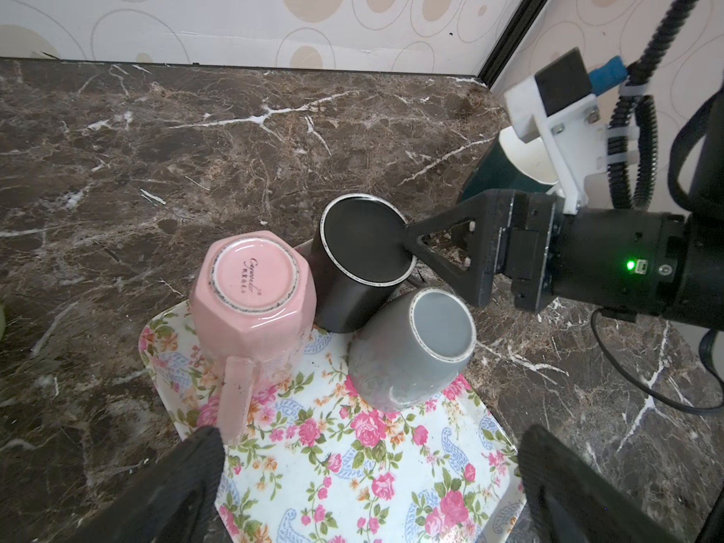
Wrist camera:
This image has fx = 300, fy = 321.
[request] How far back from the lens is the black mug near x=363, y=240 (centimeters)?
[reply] Depth: 23.2cm.
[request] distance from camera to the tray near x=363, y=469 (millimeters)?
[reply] 245mm from the camera.
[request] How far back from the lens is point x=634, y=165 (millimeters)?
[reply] Around 193mm.
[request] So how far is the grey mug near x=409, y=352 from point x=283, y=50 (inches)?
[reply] I'd say 18.9in.
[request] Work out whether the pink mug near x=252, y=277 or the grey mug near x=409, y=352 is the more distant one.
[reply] The grey mug is farther.
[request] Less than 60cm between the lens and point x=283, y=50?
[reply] yes
